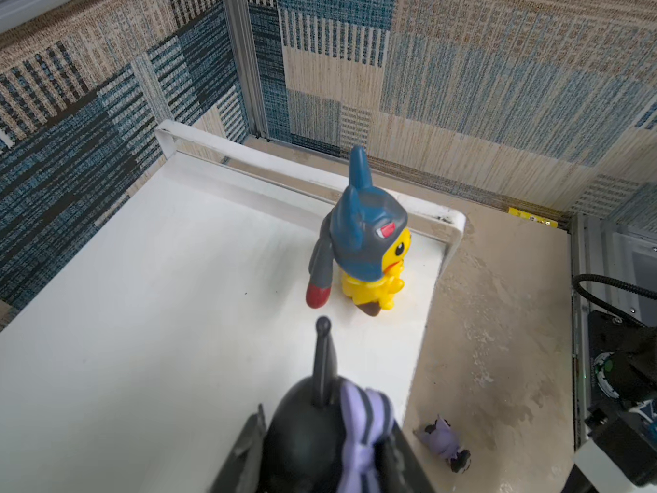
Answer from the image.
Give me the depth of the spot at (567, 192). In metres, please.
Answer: 0.632
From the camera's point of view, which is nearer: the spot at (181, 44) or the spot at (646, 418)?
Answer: spot at (646, 418)
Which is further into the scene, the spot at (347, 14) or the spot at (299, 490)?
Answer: spot at (347, 14)
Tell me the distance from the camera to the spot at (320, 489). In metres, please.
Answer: 0.075
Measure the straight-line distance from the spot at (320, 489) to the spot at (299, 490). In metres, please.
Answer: 0.005
